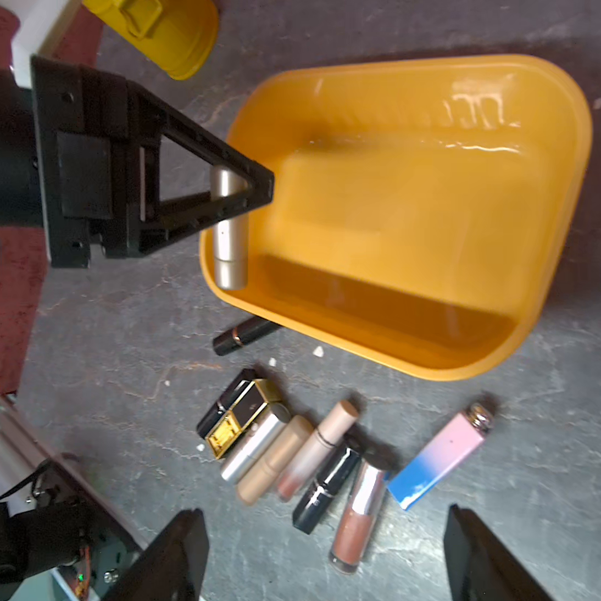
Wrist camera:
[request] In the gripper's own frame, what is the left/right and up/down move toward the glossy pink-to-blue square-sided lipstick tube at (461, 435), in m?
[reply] right: 0.086m; down: 0.073m
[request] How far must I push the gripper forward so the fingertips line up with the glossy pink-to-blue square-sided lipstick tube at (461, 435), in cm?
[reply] 11.4cm
